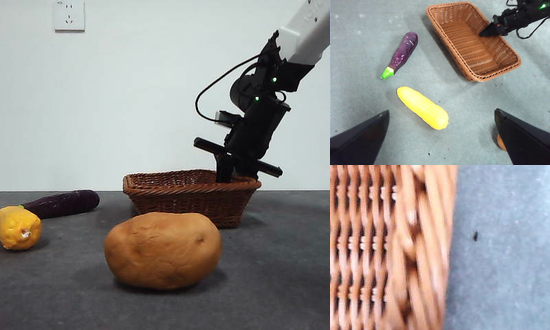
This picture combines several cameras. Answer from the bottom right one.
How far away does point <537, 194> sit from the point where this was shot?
160 mm
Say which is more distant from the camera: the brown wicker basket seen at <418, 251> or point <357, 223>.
point <357, 223>
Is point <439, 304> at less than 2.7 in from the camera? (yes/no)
no
